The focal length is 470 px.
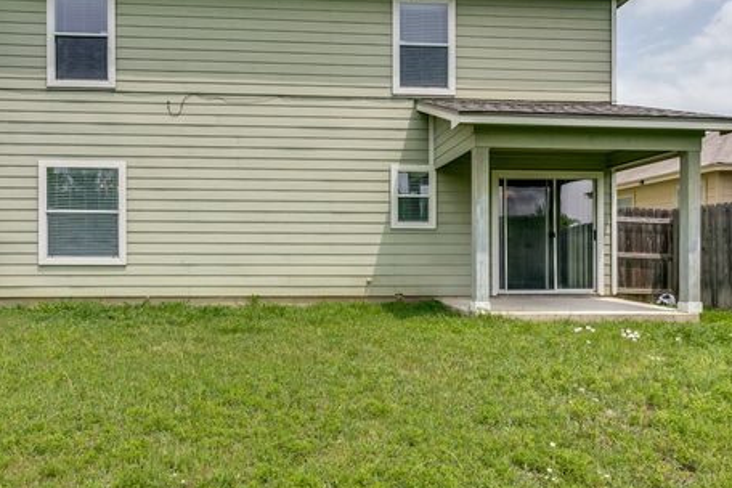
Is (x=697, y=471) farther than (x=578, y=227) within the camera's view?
No

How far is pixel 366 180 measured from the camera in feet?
24.0

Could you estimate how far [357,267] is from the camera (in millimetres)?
7371

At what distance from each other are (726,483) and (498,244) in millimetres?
5466

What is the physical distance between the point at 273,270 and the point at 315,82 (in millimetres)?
3019

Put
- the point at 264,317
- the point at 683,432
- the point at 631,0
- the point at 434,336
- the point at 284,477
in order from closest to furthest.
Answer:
the point at 284,477
the point at 683,432
the point at 434,336
the point at 264,317
the point at 631,0

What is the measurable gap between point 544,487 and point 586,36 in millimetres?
7408

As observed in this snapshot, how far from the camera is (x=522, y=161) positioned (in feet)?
25.7

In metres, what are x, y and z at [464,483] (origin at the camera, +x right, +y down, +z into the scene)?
(0.49, 1.21, 2.53)

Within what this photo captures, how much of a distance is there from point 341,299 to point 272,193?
1974mm

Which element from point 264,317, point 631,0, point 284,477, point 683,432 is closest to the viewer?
point 284,477

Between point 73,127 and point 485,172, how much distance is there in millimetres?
6031

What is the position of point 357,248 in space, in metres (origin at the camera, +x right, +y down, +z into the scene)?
(-0.16, 0.05, 7.37)

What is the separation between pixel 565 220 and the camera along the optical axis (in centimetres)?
811

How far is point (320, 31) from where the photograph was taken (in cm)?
709

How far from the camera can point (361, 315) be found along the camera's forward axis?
6439 mm

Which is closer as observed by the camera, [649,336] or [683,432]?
[683,432]

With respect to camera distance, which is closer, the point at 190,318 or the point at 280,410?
the point at 280,410

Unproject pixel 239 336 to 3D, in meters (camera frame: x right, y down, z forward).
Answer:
(-1.44, 1.03, 5.27)

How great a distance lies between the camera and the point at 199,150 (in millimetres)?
6933

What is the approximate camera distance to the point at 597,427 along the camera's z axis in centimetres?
318

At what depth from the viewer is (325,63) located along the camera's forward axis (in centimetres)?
713

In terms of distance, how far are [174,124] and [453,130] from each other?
419 centimetres
